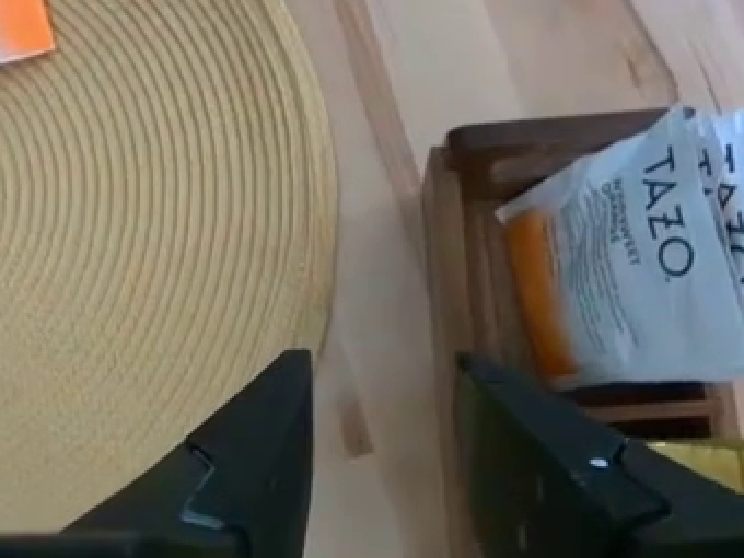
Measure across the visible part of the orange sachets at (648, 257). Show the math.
Real size ≈ 6.6 cm
Edge pixels: (623, 141), (676, 380)
Size in the image = √((676 − 623)² + (380 − 141)²) = 245 px
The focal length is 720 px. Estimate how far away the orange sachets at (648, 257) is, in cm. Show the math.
Distance = focal length × real size ÷ size in the image = 720 × 6.6 ÷ 245 = 19.4 cm
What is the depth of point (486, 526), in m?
0.093
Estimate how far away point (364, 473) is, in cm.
24.7
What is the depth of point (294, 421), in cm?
8.1
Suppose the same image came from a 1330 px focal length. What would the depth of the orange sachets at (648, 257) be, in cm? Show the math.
Distance = focal length × real size ÷ size in the image = 1330 × 6.6 ÷ 245 = 35.8 cm
